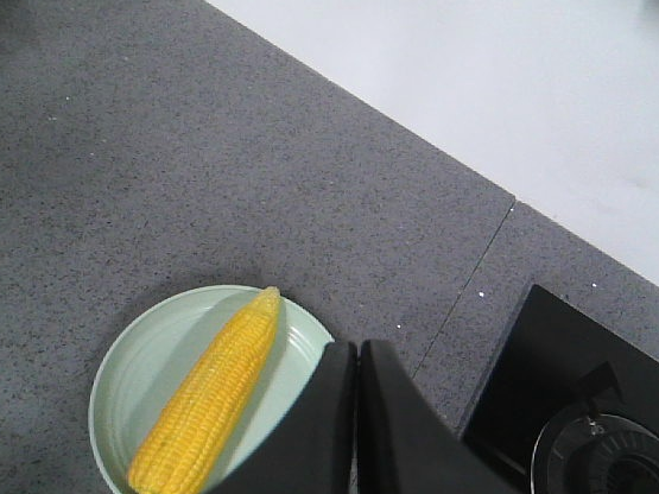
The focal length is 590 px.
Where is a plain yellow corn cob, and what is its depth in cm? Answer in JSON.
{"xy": [172, 464], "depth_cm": 39.7}
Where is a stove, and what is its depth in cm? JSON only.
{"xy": [610, 441], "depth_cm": 50.0}
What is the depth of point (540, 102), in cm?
60.1
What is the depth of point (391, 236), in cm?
61.2
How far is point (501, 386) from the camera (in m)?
0.54
